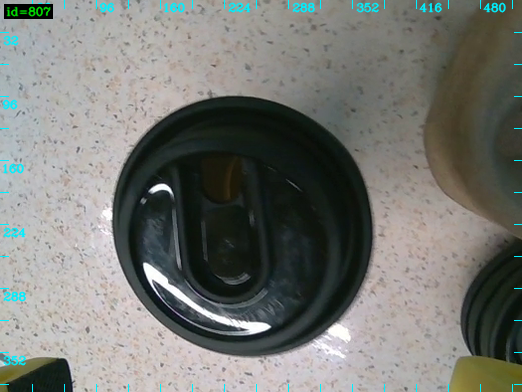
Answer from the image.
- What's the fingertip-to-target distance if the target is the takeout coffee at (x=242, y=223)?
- 4.2 cm
